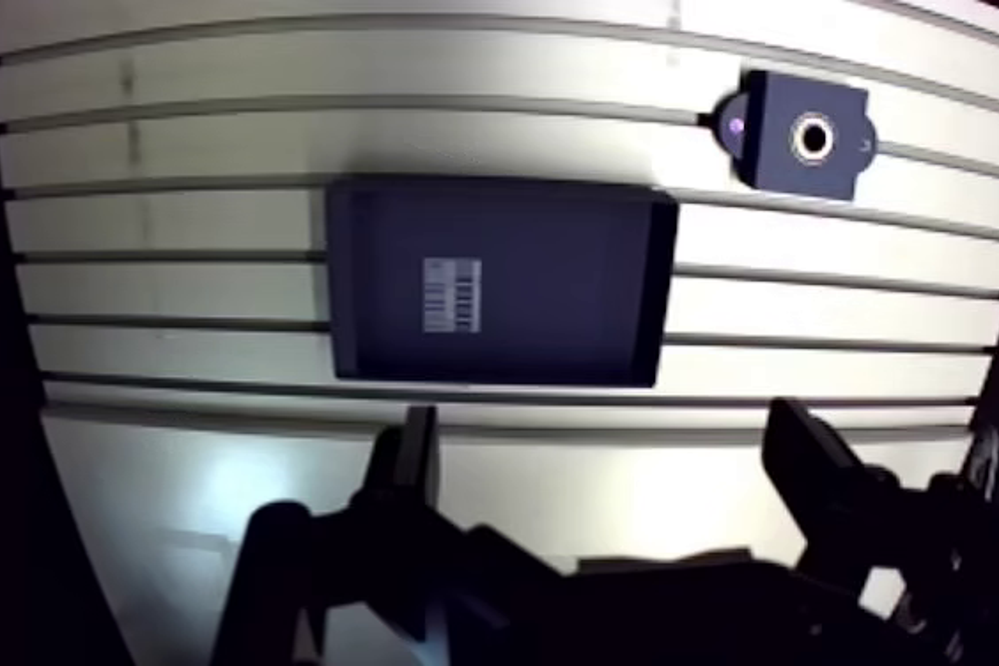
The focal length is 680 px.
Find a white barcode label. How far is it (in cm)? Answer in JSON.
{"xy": [450, 273], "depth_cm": 42.9}
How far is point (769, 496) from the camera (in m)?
0.505
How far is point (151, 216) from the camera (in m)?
0.415
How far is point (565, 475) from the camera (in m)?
0.495
